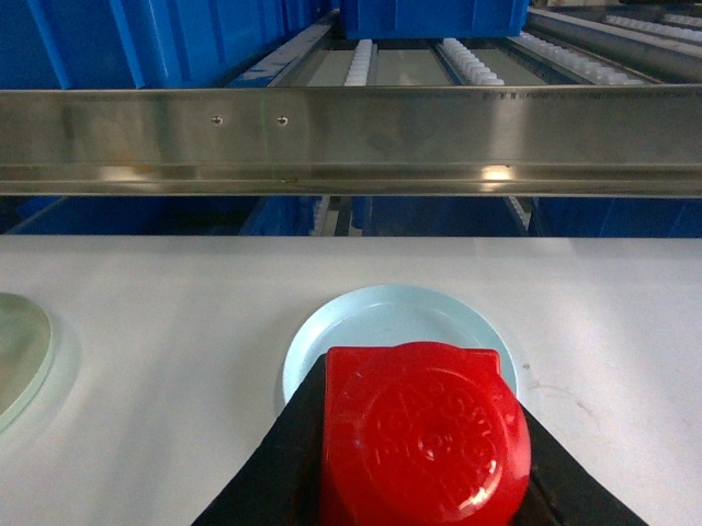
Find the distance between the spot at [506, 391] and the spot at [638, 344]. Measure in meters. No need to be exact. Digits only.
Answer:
0.40
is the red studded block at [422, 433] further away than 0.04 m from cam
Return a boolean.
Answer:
True
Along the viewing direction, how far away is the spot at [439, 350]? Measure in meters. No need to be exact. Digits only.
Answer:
0.08
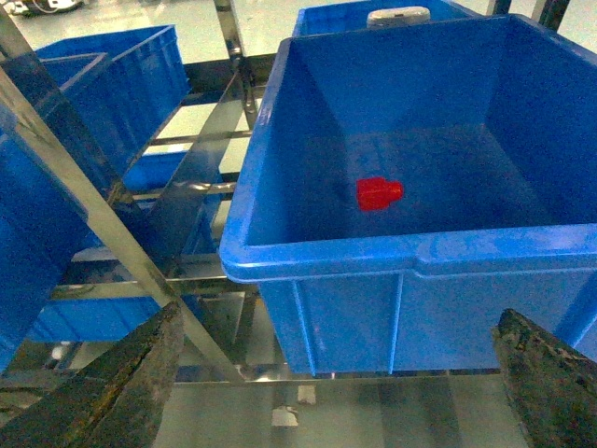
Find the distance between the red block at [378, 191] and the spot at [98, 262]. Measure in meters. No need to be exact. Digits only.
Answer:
0.38
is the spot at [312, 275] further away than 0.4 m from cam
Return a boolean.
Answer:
False
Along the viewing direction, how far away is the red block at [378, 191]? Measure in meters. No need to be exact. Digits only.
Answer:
0.50
